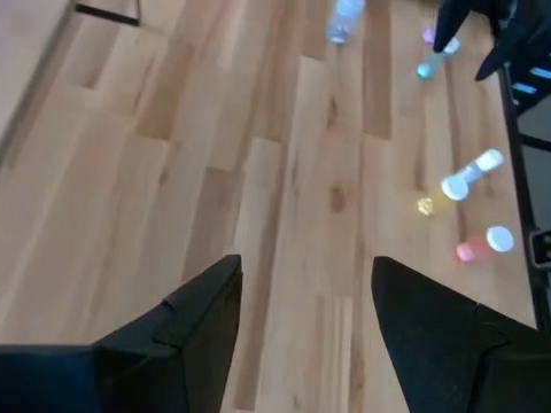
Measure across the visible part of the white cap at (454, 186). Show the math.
Actual span ~ 2.9 cm
Edges: (446, 178), (465, 197)
Span in pixels = sqrt((465 - 446)**2 + (197 - 178)**2) = 27 px
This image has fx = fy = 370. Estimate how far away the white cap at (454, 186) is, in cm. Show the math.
Depth = focal length * actual span / span in pixels = 370 * 2.9 / 27 = 39.7 cm
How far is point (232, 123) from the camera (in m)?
0.43
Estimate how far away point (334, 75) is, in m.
0.50
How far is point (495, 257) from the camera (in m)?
0.45
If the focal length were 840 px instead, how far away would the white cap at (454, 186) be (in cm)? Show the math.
Depth = focal length * actual span / span in pixels = 840 * 2.9 / 27 = 90.2 cm
